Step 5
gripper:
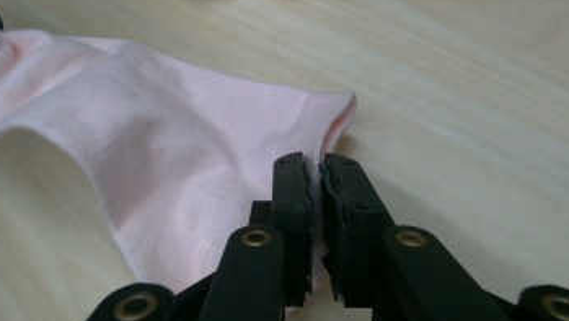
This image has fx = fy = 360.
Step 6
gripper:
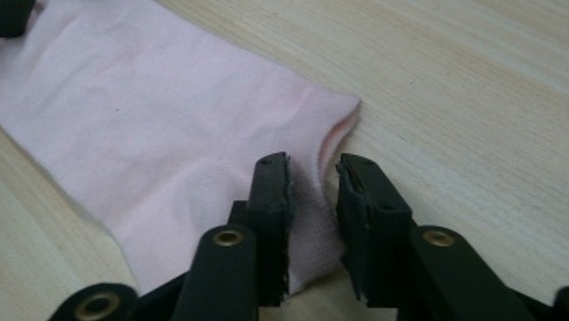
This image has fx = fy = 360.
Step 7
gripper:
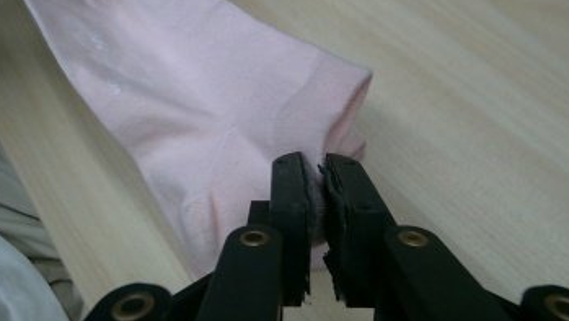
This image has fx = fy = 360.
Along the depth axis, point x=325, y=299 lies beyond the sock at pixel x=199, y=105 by 23 mm.
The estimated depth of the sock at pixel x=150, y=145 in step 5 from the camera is 121 mm.
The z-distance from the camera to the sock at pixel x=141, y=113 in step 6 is 119 mm.
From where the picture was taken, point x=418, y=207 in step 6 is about 111 mm away.
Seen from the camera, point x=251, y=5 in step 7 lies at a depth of 203 mm.
